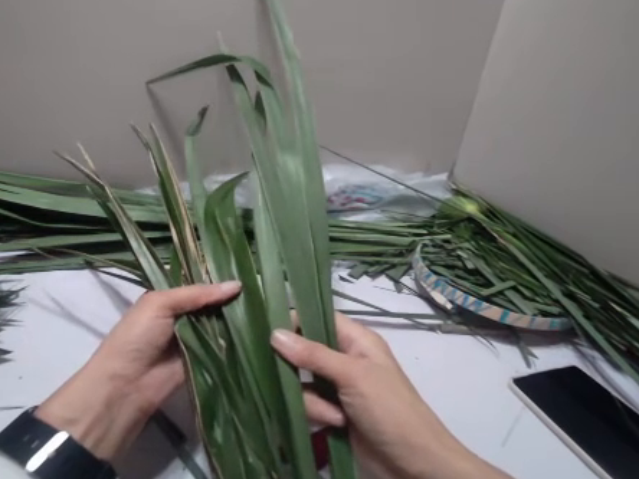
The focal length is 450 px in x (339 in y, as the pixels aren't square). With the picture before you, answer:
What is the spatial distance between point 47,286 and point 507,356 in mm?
478

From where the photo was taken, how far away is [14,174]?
56.1 centimetres

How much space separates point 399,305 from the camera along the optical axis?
0.556m

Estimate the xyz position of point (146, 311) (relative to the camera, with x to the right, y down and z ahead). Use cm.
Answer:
(-11.1, 5.9, 30.4)

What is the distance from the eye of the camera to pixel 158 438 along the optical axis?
37.0 centimetres

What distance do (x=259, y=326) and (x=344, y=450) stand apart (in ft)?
0.321

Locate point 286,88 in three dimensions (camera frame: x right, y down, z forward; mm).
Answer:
(-29, -183, 388)

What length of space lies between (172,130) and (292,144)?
0.251m

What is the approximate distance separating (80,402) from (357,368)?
6.09 inches

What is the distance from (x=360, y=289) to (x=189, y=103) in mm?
362

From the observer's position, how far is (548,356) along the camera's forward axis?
20.08 inches

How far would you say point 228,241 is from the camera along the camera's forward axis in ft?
1.196

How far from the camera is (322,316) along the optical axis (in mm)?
331

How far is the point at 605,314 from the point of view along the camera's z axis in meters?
0.494

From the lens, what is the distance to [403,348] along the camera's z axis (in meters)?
0.496

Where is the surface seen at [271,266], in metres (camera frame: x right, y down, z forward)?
(-0.036, 0.024, 0.347)

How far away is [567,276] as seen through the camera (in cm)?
52.2
